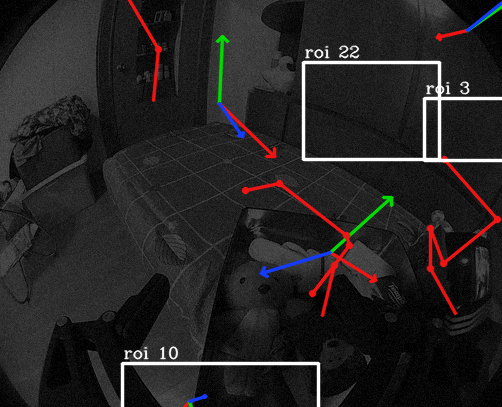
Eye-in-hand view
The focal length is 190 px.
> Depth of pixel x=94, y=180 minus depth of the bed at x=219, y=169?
0.78 m
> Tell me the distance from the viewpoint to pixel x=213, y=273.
0.24 m
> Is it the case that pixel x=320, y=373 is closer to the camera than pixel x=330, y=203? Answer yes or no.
yes
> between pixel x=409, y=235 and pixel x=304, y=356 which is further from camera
pixel x=409, y=235
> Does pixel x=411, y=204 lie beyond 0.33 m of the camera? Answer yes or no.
yes
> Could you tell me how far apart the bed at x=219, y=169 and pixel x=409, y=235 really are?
0.49 m
